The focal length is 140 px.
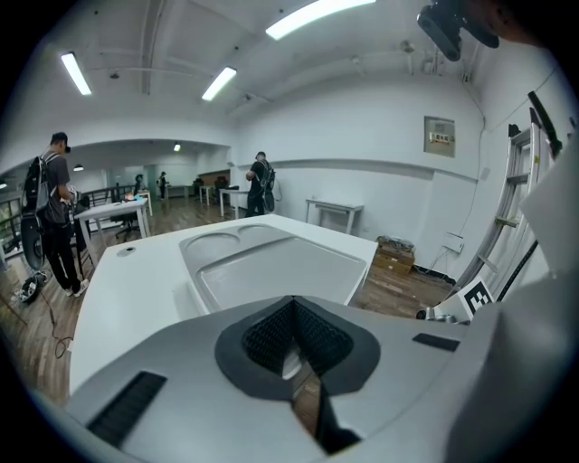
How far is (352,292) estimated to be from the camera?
0.421 feet

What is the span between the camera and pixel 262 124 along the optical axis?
2912mm

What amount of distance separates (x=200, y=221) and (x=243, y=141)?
255.8 cm

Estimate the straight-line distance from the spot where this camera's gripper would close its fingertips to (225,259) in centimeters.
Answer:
11.0

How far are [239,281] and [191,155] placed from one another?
6.870 meters

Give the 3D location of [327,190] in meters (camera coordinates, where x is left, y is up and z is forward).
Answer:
(-0.654, 0.703, 2.406)

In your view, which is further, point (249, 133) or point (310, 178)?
point (249, 133)

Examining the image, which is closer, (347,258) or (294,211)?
(347,258)

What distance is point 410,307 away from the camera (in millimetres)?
998

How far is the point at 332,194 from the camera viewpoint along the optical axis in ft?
7.782

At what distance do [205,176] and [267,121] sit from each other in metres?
3.614

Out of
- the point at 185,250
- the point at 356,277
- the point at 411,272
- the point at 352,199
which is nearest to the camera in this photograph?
the point at 356,277

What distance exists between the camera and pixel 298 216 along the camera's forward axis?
295.9 cm

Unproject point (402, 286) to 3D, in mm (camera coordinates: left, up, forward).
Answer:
(-1308, -686, 1300)

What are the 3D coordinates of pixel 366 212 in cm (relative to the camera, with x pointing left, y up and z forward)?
(-121.2, 27.2, 205.4)

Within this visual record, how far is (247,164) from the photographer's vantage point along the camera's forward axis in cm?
358.1

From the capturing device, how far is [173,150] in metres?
3.992

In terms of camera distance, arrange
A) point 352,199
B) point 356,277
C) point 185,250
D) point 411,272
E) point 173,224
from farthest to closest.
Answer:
point 173,224
point 352,199
point 411,272
point 185,250
point 356,277

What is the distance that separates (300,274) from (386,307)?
142.9 cm

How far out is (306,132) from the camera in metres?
2.317

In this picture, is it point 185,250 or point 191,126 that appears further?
point 191,126

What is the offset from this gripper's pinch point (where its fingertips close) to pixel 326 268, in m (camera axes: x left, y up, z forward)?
(-0.037, 0.002, 0.063)

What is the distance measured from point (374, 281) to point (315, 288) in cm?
165.8

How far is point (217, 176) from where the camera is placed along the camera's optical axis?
14.482 feet

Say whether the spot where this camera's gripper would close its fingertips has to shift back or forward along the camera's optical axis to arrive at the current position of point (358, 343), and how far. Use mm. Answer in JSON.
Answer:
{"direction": "back", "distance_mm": 65}

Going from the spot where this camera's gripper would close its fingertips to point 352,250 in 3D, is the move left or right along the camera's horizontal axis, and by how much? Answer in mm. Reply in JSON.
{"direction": "right", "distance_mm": 186}

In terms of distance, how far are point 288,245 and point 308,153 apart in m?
2.658
